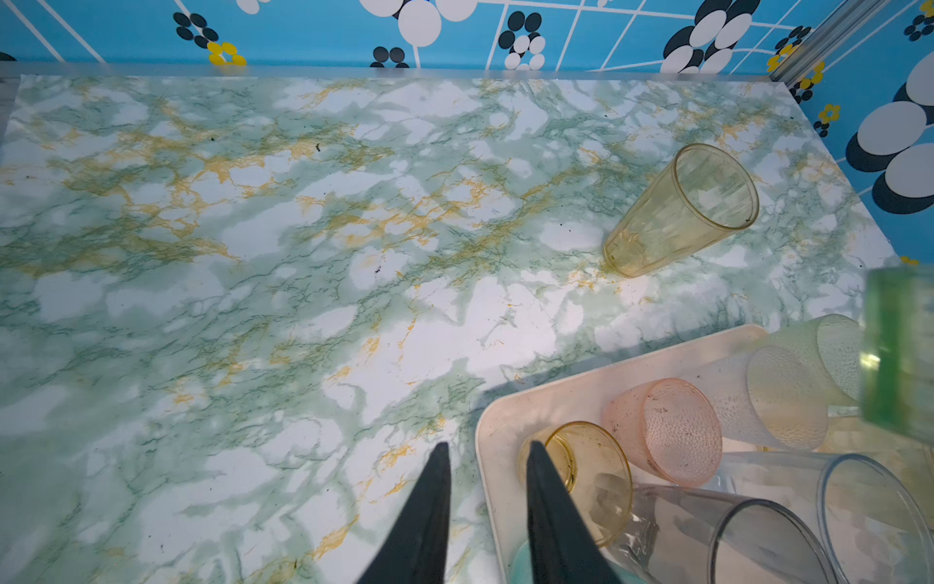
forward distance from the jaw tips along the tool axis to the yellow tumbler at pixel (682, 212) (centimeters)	20.3
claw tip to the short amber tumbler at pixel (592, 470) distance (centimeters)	23.1
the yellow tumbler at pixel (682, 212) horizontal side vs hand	right
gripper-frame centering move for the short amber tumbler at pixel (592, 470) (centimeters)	right 9.1 / down 17.9
